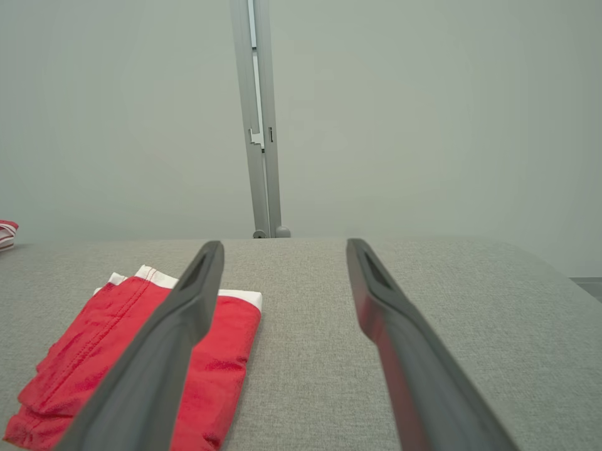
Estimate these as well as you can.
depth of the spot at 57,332 approx. 0.294 m
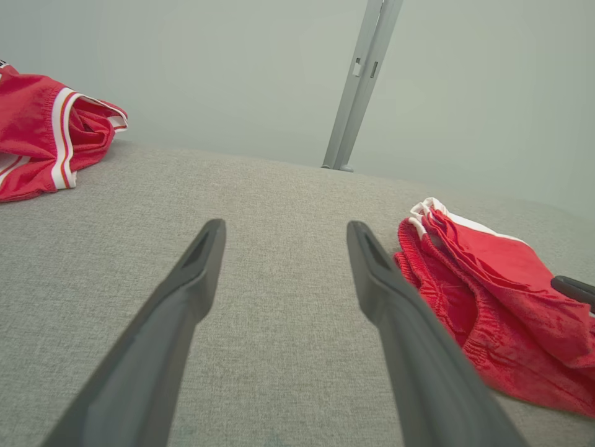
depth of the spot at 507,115 approx. 0.794 m
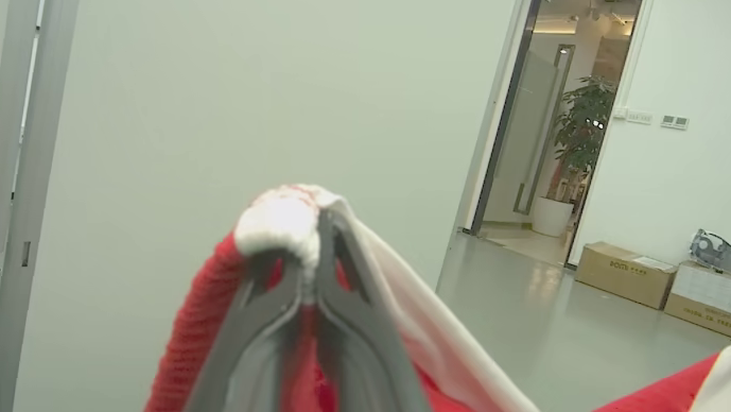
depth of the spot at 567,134 approx. 4.840 m
